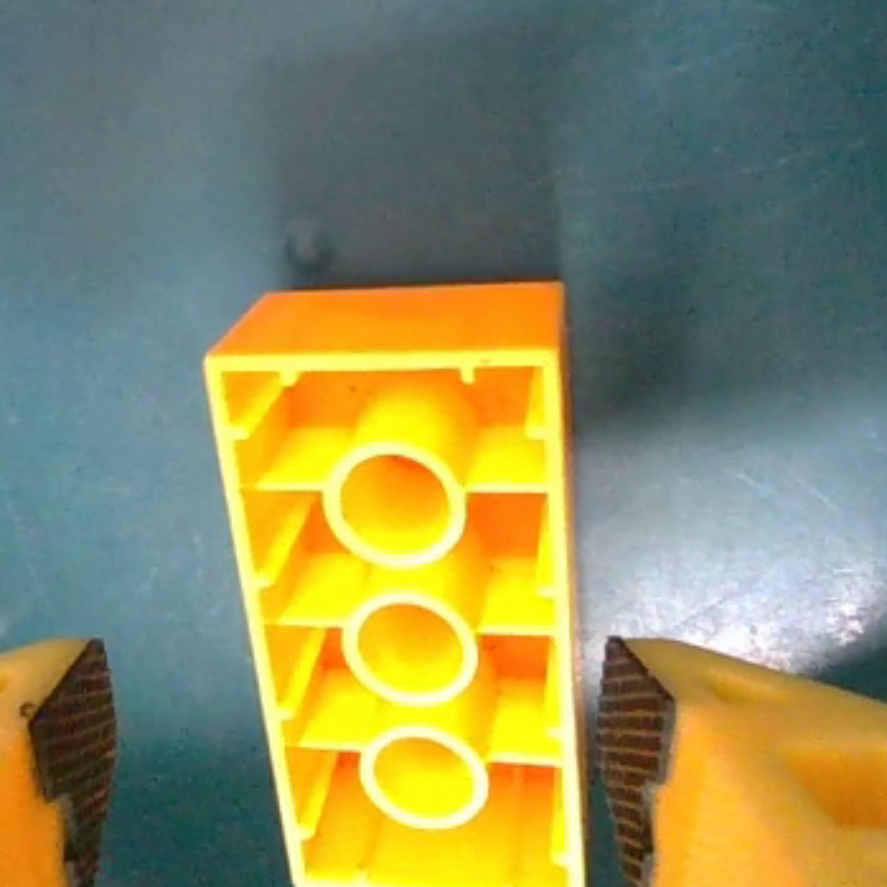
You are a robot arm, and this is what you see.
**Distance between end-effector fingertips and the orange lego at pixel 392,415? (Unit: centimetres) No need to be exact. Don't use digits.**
three centimetres

